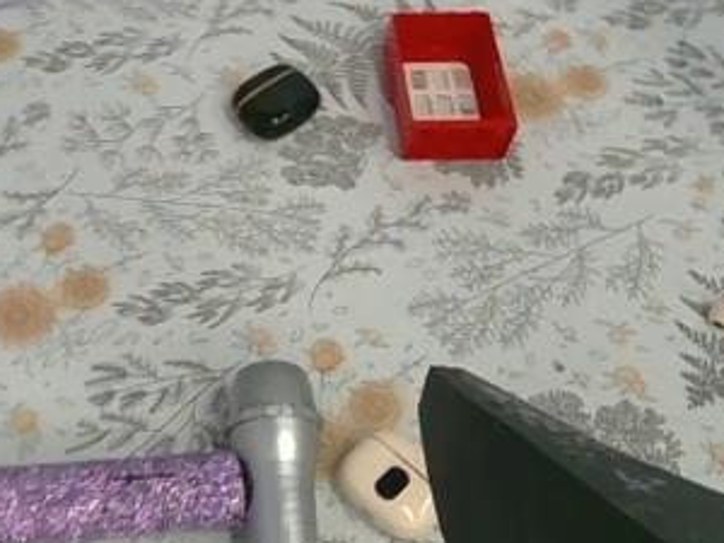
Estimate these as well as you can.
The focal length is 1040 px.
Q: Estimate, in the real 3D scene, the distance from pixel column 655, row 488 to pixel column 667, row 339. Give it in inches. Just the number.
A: 21.4
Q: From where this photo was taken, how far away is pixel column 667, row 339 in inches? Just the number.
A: 24.9
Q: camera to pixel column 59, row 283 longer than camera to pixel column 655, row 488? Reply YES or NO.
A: YES
